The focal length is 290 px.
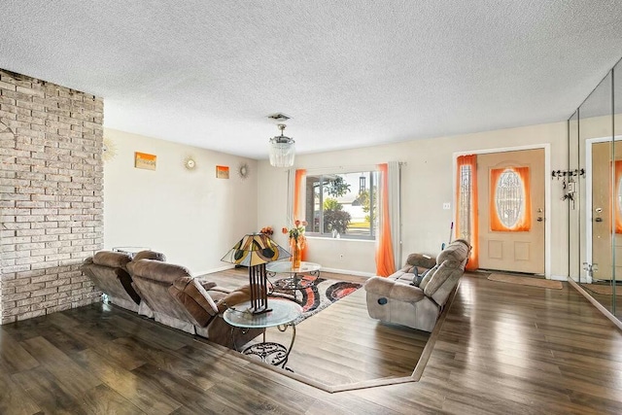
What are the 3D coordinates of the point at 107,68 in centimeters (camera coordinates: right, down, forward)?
(-191, -130, 273)

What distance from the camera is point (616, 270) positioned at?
9.47 ft

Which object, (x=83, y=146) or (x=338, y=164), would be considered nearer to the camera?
(x=83, y=146)

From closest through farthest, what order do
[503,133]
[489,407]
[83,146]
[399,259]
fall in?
[489,407], [83,146], [503,133], [399,259]

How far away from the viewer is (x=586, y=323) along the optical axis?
9.28 ft

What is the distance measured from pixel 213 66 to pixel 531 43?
267 centimetres

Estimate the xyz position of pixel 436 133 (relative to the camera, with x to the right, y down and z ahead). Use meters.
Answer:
(2.19, -1.29, 5.06)

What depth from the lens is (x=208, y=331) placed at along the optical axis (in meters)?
2.62

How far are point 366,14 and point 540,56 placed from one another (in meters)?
1.70

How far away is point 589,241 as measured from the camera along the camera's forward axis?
3.56m

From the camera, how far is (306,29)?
2.12 meters

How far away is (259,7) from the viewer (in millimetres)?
1885

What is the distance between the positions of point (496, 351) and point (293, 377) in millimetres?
1625

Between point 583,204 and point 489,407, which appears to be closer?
point 489,407

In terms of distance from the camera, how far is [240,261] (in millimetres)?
2252

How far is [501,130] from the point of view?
484cm

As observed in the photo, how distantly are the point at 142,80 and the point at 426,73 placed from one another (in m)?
2.84

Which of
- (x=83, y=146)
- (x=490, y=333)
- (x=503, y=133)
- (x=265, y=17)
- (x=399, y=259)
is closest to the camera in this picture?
(x=265, y=17)

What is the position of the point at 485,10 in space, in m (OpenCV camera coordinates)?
(1.15, -1.30, 1.92)

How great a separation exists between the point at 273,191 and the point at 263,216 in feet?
2.32

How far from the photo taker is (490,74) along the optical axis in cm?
282

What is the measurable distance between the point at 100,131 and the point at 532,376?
4.82 meters
